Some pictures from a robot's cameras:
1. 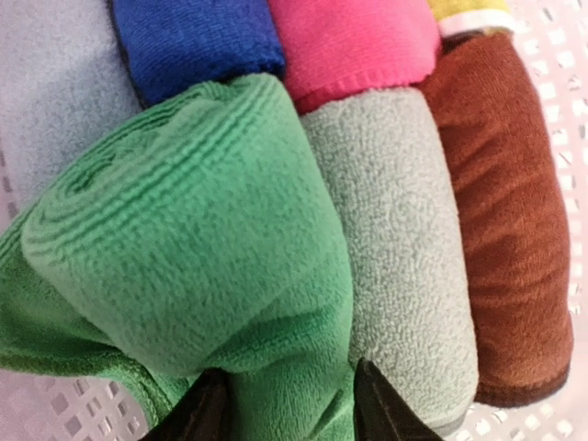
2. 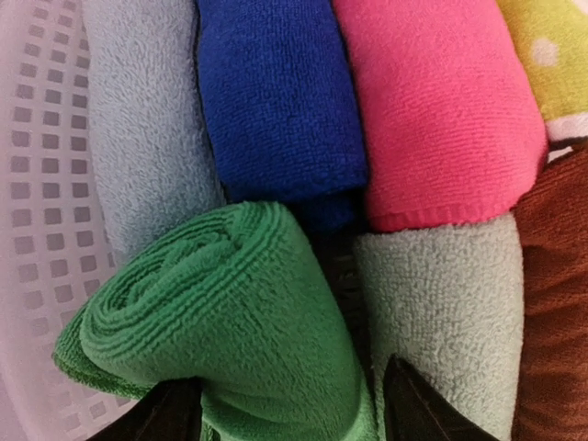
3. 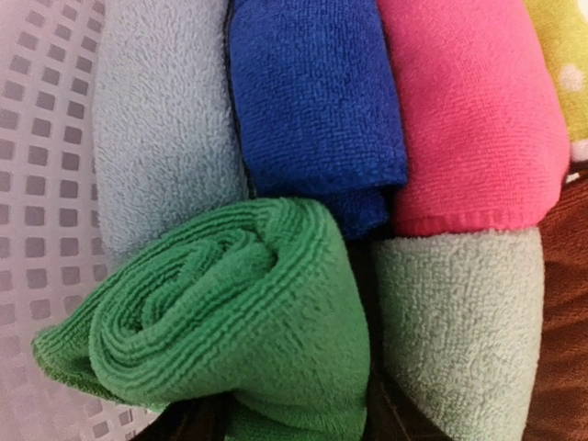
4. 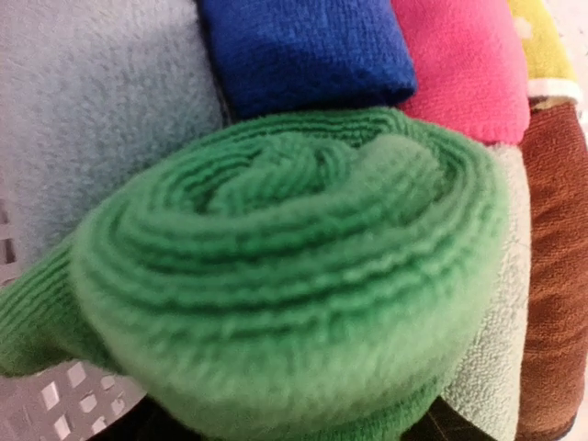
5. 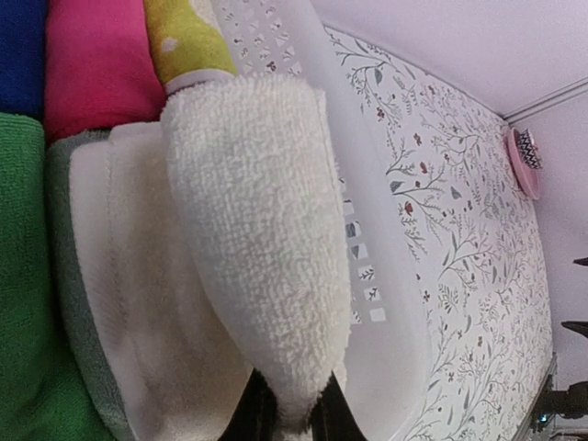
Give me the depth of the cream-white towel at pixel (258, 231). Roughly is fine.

68 millimeters.

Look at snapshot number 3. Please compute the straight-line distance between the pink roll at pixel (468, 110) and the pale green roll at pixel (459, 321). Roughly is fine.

54 millimeters.

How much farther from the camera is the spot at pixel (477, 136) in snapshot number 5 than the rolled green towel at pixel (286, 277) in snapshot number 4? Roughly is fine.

474 millimeters.

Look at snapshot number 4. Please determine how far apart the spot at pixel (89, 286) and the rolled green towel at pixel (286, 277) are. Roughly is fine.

35 millimeters.

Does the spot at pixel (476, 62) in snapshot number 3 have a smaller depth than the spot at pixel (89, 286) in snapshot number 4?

No.

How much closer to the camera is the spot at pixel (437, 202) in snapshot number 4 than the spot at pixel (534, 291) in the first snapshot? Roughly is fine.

38 millimeters.

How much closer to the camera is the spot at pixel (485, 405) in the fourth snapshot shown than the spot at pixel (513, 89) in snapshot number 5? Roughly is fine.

526 millimeters.

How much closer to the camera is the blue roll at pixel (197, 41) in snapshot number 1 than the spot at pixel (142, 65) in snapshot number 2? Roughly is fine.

25 millimeters.

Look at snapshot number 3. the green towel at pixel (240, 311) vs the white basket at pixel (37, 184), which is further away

The white basket.

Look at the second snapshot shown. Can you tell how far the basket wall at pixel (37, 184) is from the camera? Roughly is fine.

103 millimeters.

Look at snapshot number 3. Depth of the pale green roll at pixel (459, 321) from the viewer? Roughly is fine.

68 millimeters.

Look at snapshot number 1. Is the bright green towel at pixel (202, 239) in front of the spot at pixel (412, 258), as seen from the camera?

Yes.

